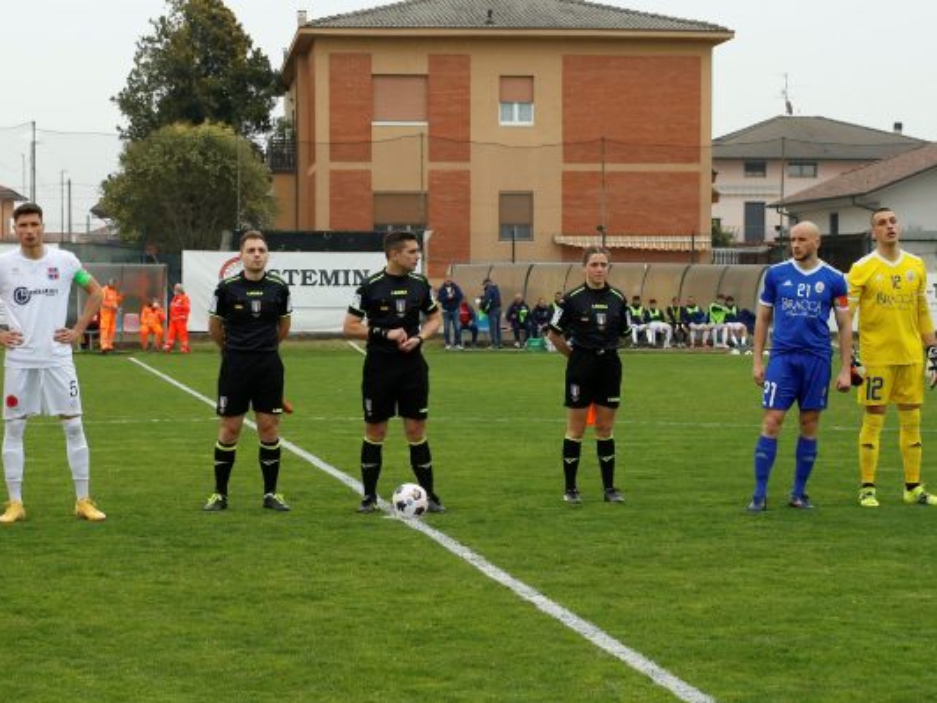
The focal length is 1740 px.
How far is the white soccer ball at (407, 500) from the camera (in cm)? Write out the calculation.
Edge pixels: (391, 500), (428, 500)
Actual span ≈ 24.9 cm
Span in the image = 428 − 391 = 37 px
Distance from the camera = focal length × actual span ÷ span in the image = 1740 × 24.9 ÷ 37 = 1171.0 cm
